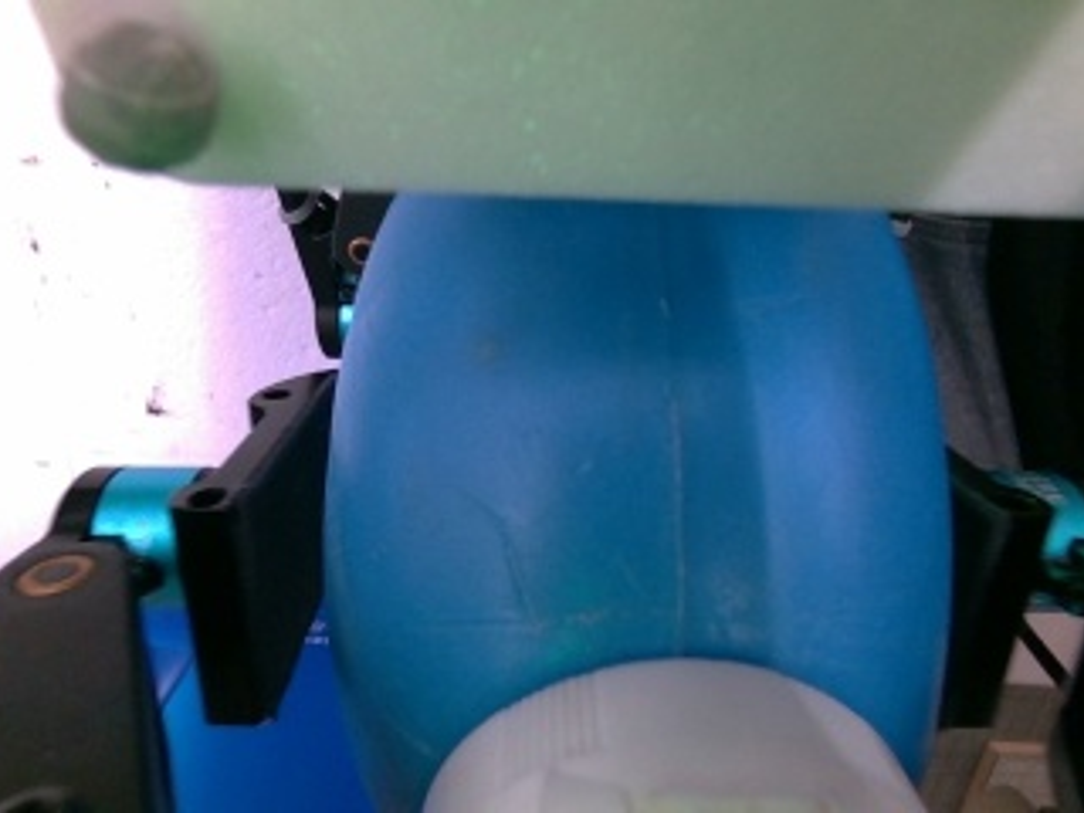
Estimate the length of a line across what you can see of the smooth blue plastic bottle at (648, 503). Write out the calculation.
True size ≈ 5.4 cm
Edges: (330, 503), (943, 503)
Size in pixels = 943 − 330 = 613 px
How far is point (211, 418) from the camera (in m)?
0.308
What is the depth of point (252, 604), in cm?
8.0
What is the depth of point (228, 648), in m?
0.080
